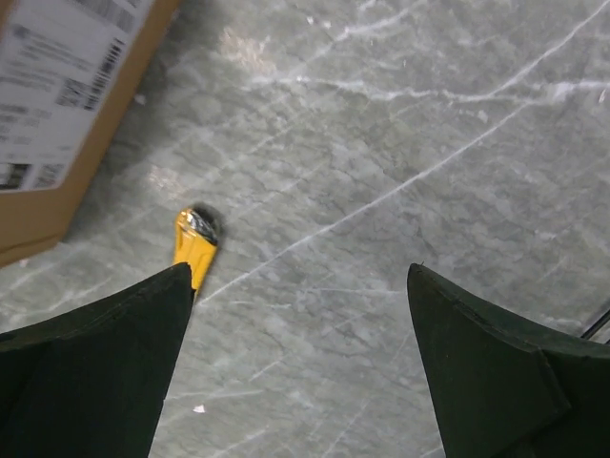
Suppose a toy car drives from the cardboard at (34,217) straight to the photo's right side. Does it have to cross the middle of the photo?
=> yes
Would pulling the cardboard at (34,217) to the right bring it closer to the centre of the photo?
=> yes
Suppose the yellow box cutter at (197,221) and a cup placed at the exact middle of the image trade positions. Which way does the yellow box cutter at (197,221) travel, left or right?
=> right
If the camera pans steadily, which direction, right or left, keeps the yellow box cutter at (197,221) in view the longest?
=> left
